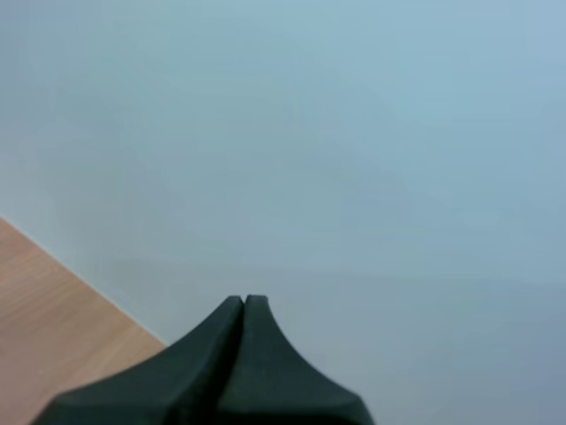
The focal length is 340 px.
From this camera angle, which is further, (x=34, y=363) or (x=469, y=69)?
(x=34, y=363)

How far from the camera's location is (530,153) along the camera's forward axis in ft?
0.735

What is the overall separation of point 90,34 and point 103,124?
85mm

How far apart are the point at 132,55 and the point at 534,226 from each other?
0.357 metres

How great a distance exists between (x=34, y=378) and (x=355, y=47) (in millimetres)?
477

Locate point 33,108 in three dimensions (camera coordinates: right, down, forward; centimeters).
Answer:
(-29.0, -12.4, 39.0)

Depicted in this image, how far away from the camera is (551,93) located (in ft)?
0.679

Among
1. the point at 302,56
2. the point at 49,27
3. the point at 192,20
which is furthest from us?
the point at 49,27

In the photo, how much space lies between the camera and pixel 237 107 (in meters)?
0.288

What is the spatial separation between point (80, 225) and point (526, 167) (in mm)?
487

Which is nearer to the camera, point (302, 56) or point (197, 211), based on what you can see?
point (302, 56)

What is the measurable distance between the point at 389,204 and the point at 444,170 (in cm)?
4.8

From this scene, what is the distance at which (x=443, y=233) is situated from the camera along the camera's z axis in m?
0.268

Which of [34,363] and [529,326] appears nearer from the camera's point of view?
[529,326]

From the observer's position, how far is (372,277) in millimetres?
308

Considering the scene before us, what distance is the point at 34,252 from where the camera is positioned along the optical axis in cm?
50.3

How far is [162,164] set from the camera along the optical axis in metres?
0.346

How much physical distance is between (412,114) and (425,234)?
9.5cm

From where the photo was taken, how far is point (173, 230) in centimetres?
38.1

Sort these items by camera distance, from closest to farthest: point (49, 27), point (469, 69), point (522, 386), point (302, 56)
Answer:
point (469, 69), point (302, 56), point (522, 386), point (49, 27)

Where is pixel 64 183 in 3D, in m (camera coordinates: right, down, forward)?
(-0.277, -0.041, 0.426)

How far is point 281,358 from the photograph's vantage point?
0.242 feet

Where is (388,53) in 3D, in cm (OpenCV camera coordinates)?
(7.0, -11.0, 23.0)
